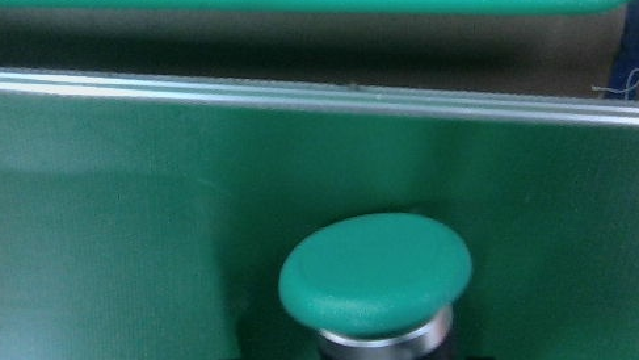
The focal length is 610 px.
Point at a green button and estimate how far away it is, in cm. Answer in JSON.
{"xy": [373, 275], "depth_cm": 12.9}
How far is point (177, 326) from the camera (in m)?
0.151
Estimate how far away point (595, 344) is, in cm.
15.4
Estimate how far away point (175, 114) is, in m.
0.136
